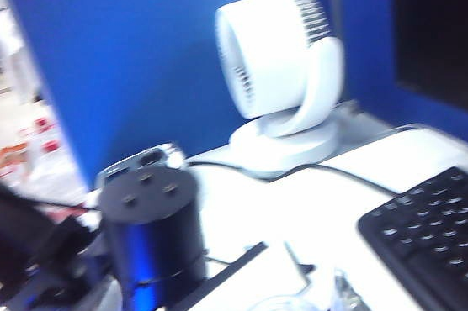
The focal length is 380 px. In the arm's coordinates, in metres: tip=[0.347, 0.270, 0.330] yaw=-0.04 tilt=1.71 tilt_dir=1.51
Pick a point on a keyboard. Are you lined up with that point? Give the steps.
Keyboard: pixel (449, 237)
Where the gripper would land, going straight down: below the image
Gap right in the image: about 0.163 m
Gap up in the image: about 0.242 m
Image right, in the arm's axes = (cos(yaw), sin(yaw)) = (cos(-0.04), sin(-0.04)) = (0.999, -0.040)
Image up, in the arm's axes = (-sin(yaw), cos(yaw)) = (0.040, 0.999)
Move = gap right * image right + gap up * image up = 0.163 * (0.999, -0.040) + 0.242 * (0.040, 0.999) = (0.173, 0.235) m
New position = tip + move = (0.347, 0.270) + (0.173, 0.235) = (0.520, 0.505) m
Length of the move = sqrt(0.173^2 + 0.235^2) = 0.292 m
Lined up (within 0.02 m)? 0.292 >= 0.02, so no
